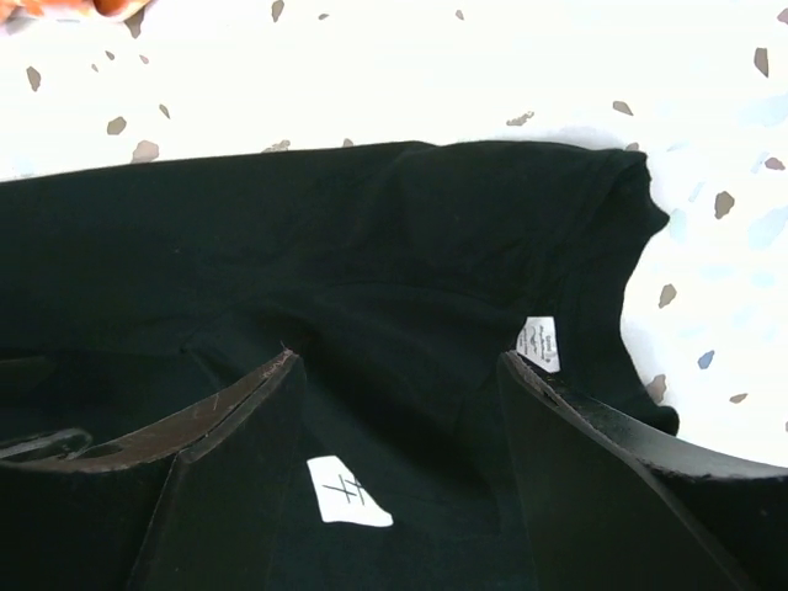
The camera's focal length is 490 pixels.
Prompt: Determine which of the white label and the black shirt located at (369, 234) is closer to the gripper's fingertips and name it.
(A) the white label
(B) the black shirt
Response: B

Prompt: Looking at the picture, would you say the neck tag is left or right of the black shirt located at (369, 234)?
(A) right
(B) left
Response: A

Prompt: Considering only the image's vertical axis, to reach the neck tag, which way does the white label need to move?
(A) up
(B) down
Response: A

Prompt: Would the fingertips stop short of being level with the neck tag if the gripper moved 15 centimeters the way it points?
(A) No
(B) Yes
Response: A

